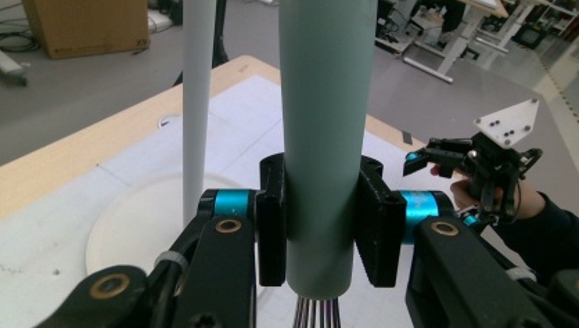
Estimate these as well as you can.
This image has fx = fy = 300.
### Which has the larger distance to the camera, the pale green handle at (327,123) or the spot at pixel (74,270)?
spot at pixel (74,270)

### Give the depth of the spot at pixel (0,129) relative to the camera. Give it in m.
1.147

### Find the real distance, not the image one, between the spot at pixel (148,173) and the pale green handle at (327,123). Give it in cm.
38.8

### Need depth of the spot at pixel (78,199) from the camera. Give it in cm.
35.5

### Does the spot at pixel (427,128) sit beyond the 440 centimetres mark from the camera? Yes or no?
no

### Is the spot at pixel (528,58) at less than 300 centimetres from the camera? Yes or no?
no

